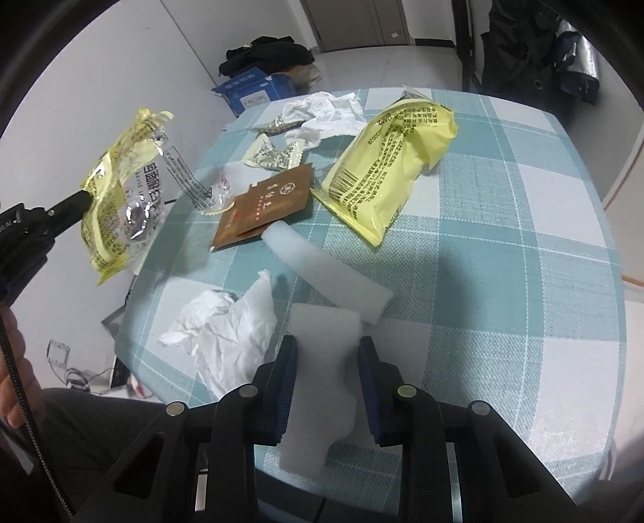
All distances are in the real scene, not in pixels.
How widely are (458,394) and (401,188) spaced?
0.400 ft

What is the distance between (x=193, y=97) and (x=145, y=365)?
1162mm

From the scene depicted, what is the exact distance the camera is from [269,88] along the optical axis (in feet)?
2.935

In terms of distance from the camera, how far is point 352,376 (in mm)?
114

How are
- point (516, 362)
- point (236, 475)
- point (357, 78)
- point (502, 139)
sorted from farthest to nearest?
point (357, 78) → point (502, 139) → point (516, 362) → point (236, 475)

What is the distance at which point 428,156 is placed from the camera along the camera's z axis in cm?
13.7

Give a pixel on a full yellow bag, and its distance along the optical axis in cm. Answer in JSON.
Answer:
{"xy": [391, 161], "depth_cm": 13.8}

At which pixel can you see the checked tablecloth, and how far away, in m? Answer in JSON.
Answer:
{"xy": [503, 250], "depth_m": 0.123}

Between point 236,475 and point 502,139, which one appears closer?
point 236,475

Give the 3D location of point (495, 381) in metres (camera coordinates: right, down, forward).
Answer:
(0.085, 0.052, 0.099)

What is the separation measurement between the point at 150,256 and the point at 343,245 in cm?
21.0

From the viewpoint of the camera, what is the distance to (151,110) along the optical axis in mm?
610

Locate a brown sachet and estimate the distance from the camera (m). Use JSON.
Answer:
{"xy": [266, 205], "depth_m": 0.175}

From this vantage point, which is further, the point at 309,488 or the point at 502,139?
the point at 502,139

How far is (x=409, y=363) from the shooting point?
0.385 feet

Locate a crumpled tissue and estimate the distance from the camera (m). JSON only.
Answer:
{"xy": [230, 330], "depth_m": 0.125}

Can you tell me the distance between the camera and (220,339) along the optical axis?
0.122 meters

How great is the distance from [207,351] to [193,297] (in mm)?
76

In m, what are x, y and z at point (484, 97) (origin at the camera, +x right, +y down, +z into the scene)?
(0.175, -0.206, 0.182)

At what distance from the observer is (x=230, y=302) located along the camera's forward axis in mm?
160

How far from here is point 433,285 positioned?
13.0 centimetres
